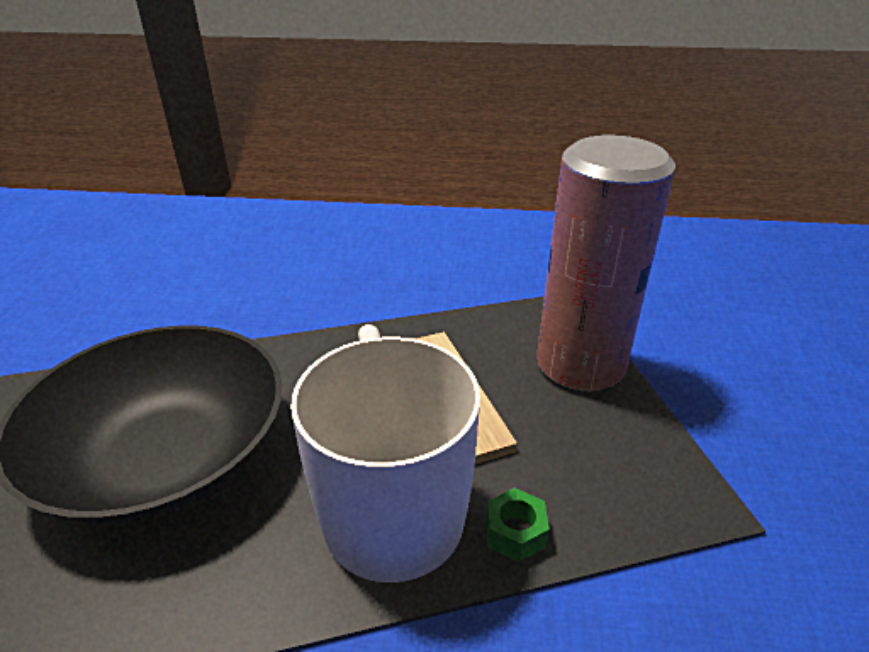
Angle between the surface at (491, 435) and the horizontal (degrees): 0
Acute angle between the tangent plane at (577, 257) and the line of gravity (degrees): 0
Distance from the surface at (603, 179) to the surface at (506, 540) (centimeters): 16.6
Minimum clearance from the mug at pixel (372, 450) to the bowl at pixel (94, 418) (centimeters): 2.7
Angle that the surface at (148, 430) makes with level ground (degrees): 0
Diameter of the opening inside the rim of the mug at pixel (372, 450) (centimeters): 7.0
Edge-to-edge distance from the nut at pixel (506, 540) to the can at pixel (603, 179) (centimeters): 8.8
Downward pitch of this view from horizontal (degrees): 37
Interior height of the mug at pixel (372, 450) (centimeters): 7.5
